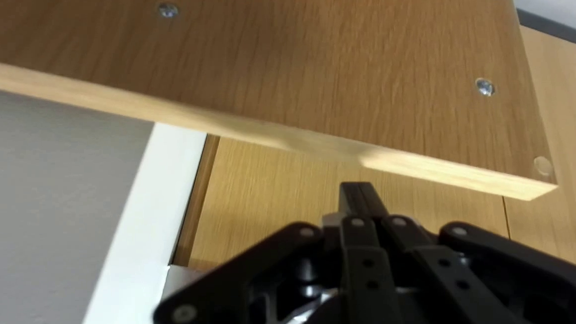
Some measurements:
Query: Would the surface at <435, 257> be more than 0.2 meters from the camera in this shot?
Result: no
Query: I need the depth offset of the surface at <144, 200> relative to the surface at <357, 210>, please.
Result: ~0.076 meters
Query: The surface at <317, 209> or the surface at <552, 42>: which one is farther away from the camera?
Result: the surface at <552, 42>
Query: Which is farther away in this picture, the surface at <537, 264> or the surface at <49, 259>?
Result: the surface at <49, 259>
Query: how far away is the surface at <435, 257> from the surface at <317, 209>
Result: ~0.466 meters
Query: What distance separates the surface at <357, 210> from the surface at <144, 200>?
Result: ~0.135 meters
